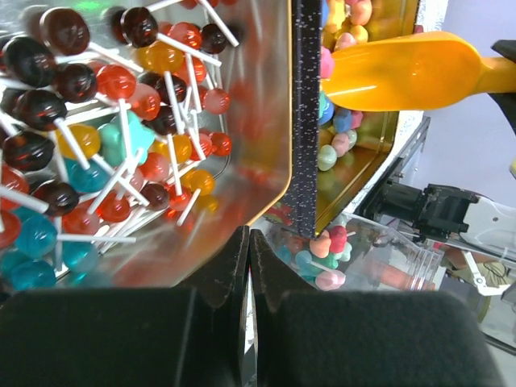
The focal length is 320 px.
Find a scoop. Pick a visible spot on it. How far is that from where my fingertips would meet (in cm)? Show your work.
Where the fingertips would meet: at (248, 234), depth: about 14.9 cm
Scoop: at (429, 70), depth: about 23.8 cm
Ahead = object depth - fingertip depth = 23.8 - 14.9 = 8.9 cm
Right of the fingertips: about 13.7 cm
Down from the fingertips: about -11.4 cm
Total distance = sqrt(ahead^2 + right^2 + down^2) = sqrt(8.9^2 + 13.7^2 + (-11.4)^2) = 19.9 cm
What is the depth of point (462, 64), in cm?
22.9
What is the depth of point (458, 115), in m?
0.69
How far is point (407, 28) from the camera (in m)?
0.27
